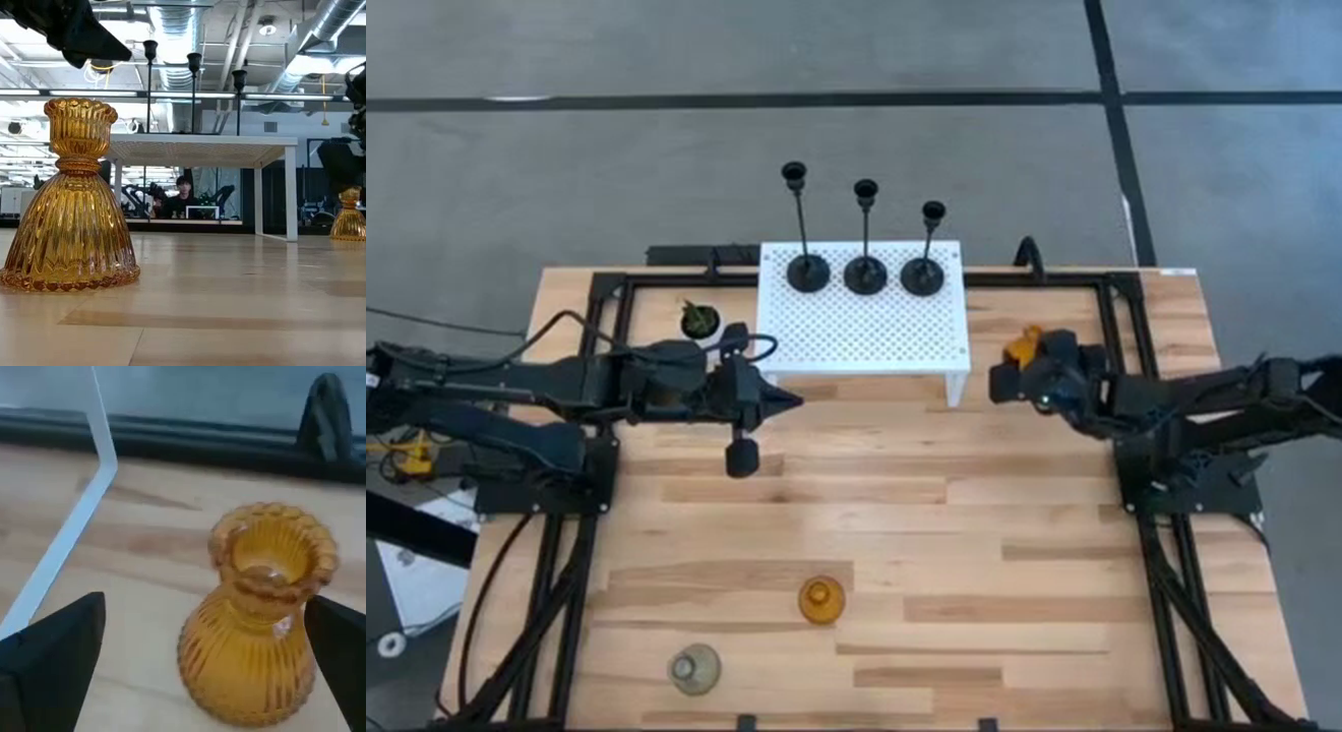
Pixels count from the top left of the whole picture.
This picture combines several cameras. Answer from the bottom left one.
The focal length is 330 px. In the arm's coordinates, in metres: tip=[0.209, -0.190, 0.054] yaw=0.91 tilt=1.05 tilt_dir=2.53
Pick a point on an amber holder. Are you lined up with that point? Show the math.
Amber holder: pixel (258, 615)
Going straight down, the gripper lands at: (209, 656)
Offset right in the picture ≈ 0.015 m
Offset up in the picture ≈ -0.003 m
Picture right, in the arm's axes = (cos(yaw), sin(yaw)) = (cos(0.91), sin(0.91)) = (0.614, 0.790)
Picture up, in the arm's axes = (-sin(yaw), cos(yaw)) = (-0.790, 0.614)
Move = offset right × picture right + offset up × picture up = 0.015 × (0.614, 0.790) + (-0.003) × (-0.790, 0.614) = (0.012, 0.010) m
New position = tip + move = (0.209, -0.190) + (0.012, 0.010) = (0.221, -0.180) m
Length of the move = √(0.012² + 0.010²) = 0.016 m
Lined up (within 0.02 m)? 0.016 < 0.02, so yes
